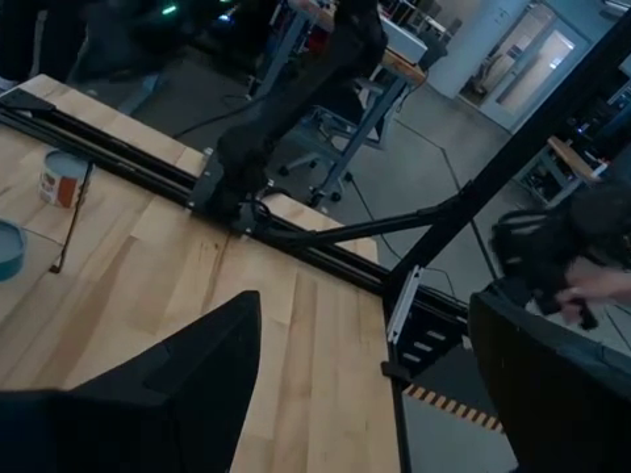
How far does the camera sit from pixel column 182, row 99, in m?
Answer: Roughly 2.83 meters from the viewpoint.
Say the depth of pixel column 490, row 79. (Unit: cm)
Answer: Maybe 540 centimeters.
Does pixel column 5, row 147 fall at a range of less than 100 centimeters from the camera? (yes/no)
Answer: yes
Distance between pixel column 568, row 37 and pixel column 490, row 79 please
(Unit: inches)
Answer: Best guess: 38 inches.
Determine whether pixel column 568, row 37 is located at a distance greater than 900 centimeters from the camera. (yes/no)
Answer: no
